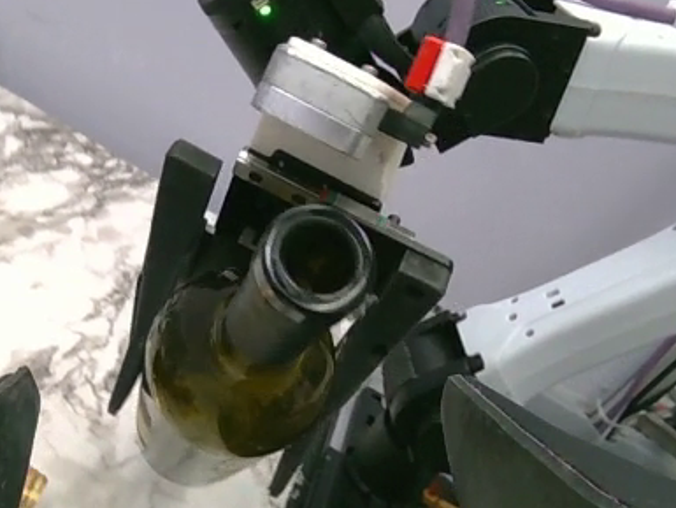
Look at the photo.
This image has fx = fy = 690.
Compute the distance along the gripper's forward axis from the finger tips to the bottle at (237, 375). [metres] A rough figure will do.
~0.05 m
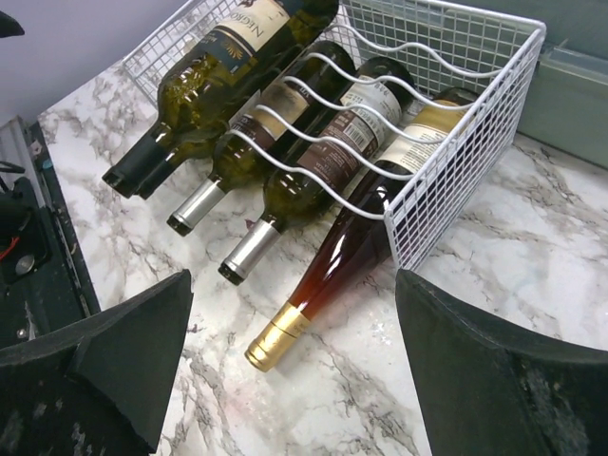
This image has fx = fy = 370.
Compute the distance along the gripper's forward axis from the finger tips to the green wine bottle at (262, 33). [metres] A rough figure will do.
~0.28 m
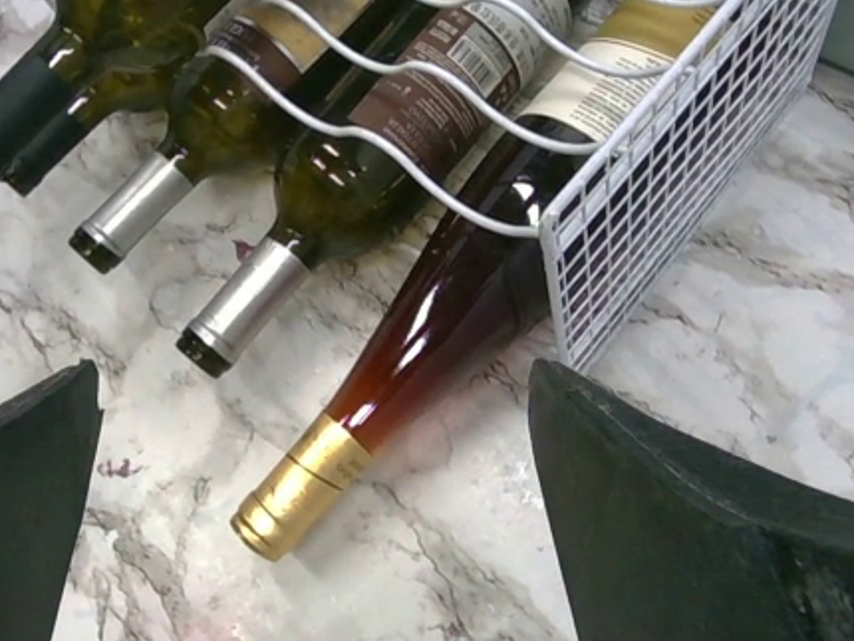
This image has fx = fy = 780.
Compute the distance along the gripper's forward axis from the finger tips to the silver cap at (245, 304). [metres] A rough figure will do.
~0.15 m
